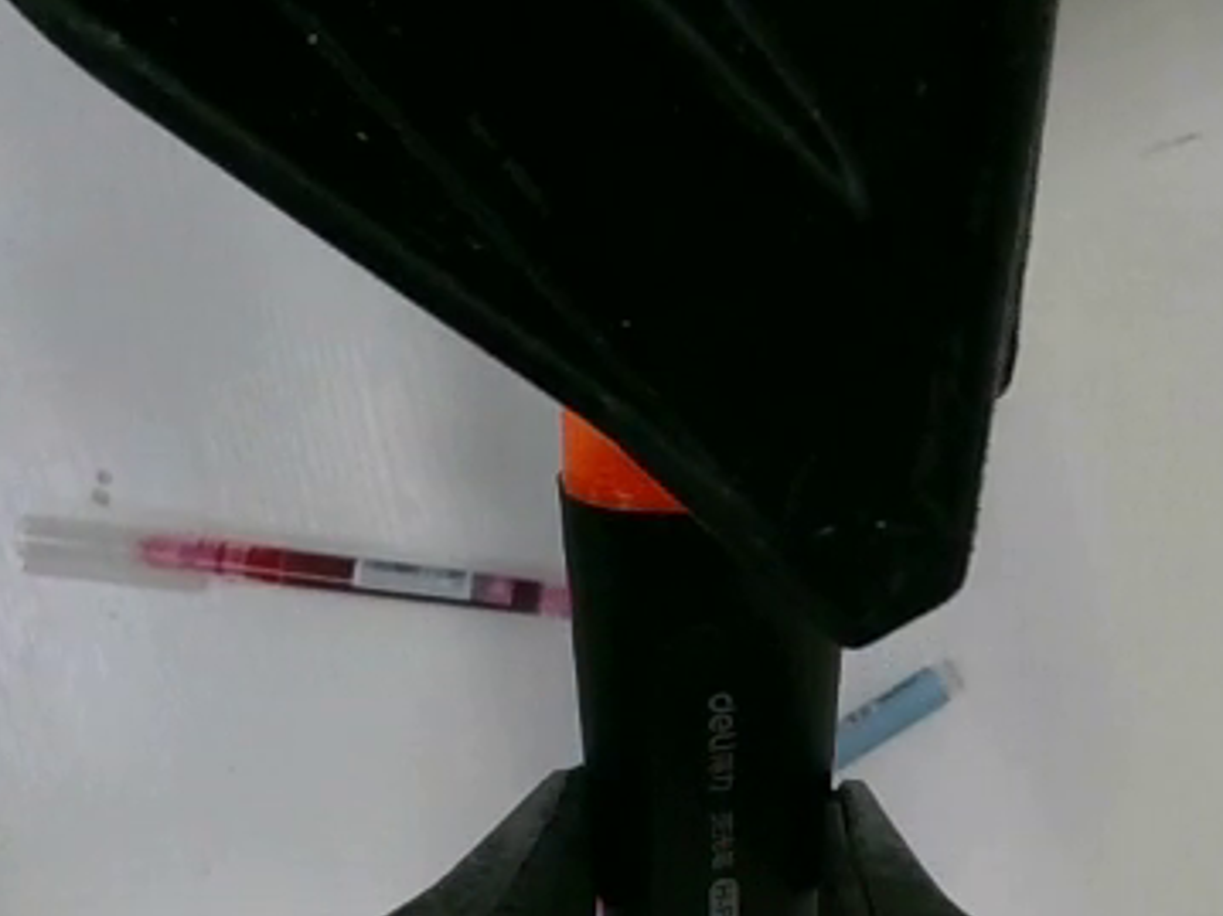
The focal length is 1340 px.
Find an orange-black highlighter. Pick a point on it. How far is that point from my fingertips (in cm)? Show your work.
Where the fingertips would meet: at (706, 806), depth ≈ 14.9 cm
Orange-black highlighter: at (700, 849), depth ≈ 13.9 cm
Forward = object depth − fingertip depth = 13.9 − 14.9 = -1.0 cm
Right of the fingertips ≈ 0.0 cm
Down from the fingertips ≈ 0.3 cm
Straight-line distance = √(forward² + right² + down²) = √((-1.0)² + 0.0² + 0.3²) = 1.0 cm
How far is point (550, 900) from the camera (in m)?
0.110
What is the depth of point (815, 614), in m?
0.103
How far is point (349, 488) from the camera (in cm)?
34.4
